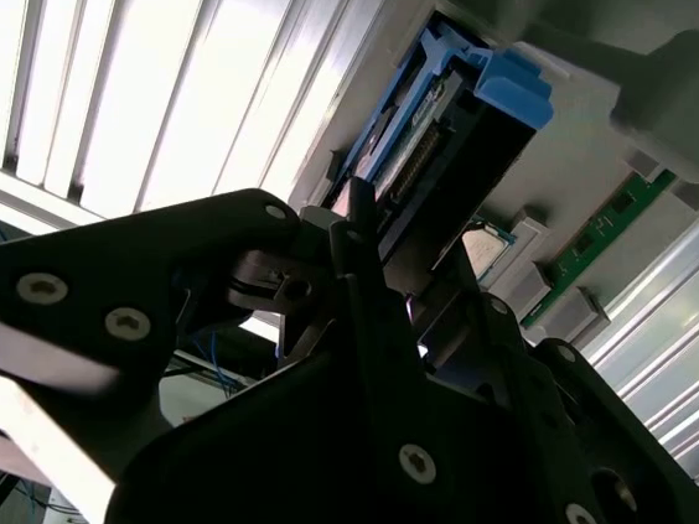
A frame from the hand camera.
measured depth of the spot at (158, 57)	0.26m
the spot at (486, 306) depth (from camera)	0.12m
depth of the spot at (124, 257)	0.08m
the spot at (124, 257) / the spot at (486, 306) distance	0.08m
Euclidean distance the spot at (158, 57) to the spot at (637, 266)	0.30m
